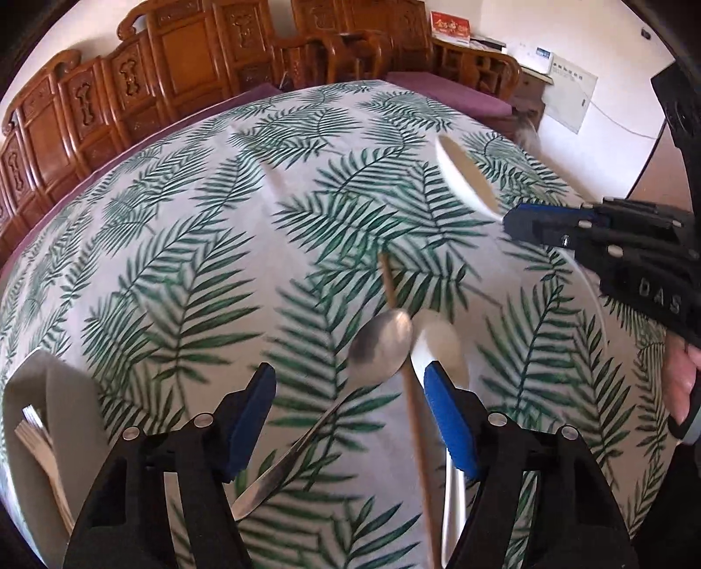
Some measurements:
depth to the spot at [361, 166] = 24.3 cm
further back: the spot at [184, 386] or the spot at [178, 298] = the spot at [178, 298]
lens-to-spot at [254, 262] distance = 18.0 cm
